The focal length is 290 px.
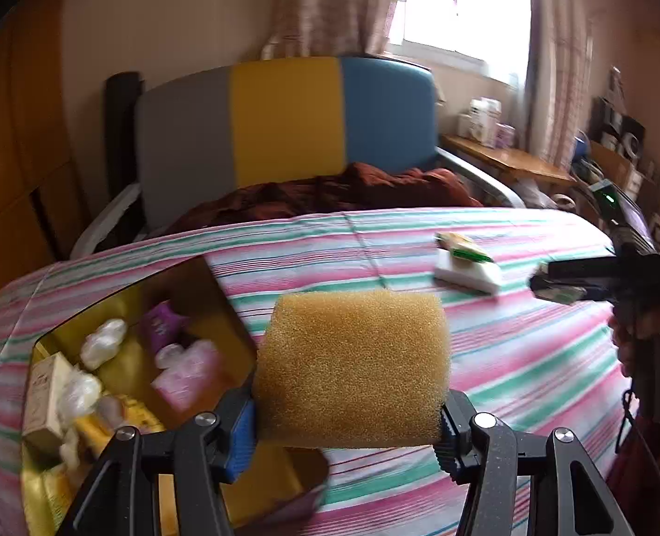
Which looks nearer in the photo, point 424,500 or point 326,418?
point 326,418

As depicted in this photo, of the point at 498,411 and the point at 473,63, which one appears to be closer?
the point at 498,411

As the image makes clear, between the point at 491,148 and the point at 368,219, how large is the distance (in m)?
1.03

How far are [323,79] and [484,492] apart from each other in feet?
3.47

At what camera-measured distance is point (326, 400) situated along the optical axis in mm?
85

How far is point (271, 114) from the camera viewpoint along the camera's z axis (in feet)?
2.76

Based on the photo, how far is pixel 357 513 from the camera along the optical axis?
142 millimetres

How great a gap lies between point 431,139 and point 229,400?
1.12m

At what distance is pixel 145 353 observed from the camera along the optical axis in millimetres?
258

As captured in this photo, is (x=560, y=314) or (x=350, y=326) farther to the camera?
(x=560, y=314)

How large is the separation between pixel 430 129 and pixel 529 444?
3.669 ft

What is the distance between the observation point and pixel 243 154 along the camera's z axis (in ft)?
2.88

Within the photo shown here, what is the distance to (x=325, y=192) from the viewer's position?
80.8 cm

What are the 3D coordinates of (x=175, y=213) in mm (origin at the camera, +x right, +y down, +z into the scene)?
(-558, -204, 913)

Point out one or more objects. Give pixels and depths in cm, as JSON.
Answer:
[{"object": "striped table", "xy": [508, 349], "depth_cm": 26.0}, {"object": "yellow sponge", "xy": [352, 367], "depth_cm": 9.0}, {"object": "open box", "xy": [240, 356], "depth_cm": 26.1}]

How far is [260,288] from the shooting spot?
1.125 ft

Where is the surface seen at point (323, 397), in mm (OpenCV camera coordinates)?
(-3, 41, 85)

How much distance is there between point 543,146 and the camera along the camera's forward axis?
114.5cm
